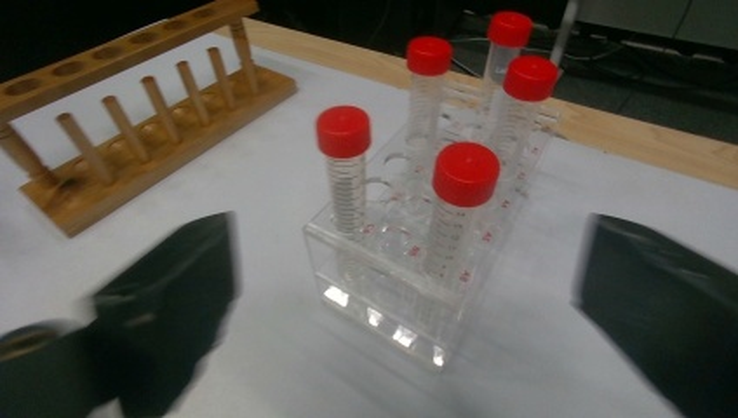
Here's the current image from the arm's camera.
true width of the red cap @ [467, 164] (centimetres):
2
